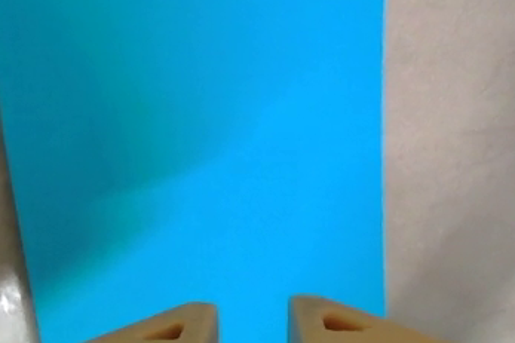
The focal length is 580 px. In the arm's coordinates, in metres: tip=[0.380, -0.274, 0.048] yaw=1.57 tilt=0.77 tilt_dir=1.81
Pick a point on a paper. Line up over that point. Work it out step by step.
Paper: at (184, 18)
Going straight down, the gripper lands at: (148, 254)
Offset right in the picture ≈ 0.009 m
Offset up in the picture ≈ 0.045 m
Picture right, in the arm's axes = (cos(yaw), sin(yaw)) = (cos(1.57), sin(1.57)) = (0.001, 1.000)
Picture up, in the arm's axes = (-sin(yaw), cos(yaw)) = (-1.000, 0.001)
Move = offset right * picture right + offset up * picture up = 0.009 * (0.001, 1.000) + 0.045 * (-1.000, 0.001) = (-0.045, 0.009) m
Goal = tip + move = (0.380, -0.274) + (-0.045, 0.009) = (0.335, -0.265) m
Length of the move = sqrt((-0.045)^2 + 0.009^2) = 0.046 m
Lined up before moving (within 0.02 m)? 0.046 >= 0.02, so no
